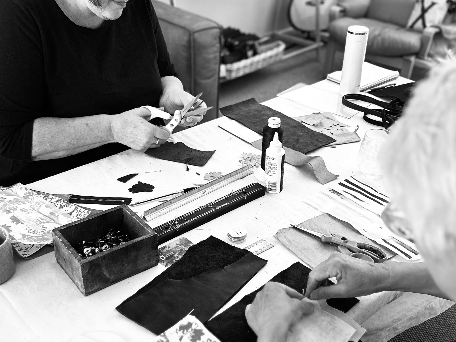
Distance (the suede fabric piece located at 236,313, the wooden box located at 109,258) (m): 0.25
true length of the wooden box (m): 0.19
farthest of the metal ruler located at 198,192 and the wooden box: metal ruler
the black leather piece located at 193,285 depth (m): 1.33
the suede fabric piece located at 236,313 observed depth (m): 1.27
